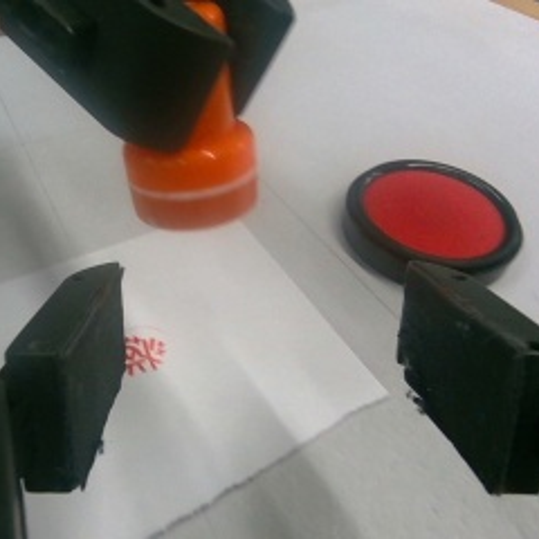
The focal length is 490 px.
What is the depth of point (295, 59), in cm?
31.4
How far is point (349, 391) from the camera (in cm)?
15.5
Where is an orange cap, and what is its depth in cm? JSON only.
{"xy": [194, 183], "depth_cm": 8.9}
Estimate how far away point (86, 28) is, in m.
0.074
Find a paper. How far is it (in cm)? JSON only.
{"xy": [248, 376], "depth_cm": 15.8}
